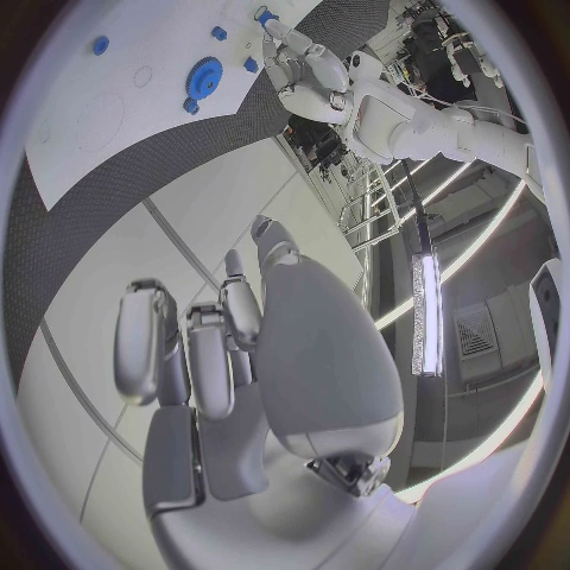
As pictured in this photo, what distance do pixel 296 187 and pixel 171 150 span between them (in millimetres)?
1113

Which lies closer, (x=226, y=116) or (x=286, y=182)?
(x=226, y=116)

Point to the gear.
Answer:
(203,80)

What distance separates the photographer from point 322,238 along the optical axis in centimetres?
130.6

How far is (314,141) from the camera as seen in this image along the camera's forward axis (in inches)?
57.98

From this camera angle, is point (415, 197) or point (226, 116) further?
point (415, 197)

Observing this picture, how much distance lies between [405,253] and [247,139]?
9.127ft

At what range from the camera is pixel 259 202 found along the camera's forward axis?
44.31 inches

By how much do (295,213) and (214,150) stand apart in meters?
0.94

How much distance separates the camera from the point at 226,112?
0.27m

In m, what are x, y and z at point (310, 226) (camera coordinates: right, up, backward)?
(0.253, 0.391, -1.277)

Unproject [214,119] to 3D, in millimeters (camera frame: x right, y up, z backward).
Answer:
(-144, 293, -264)

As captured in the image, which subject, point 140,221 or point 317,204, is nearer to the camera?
point 140,221

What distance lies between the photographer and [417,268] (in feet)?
1.58

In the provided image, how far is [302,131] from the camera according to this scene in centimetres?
149.2

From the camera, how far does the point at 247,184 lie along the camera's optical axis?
102.5 centimetres

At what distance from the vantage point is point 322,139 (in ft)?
4.70

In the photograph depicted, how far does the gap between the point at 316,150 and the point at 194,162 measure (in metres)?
1.68
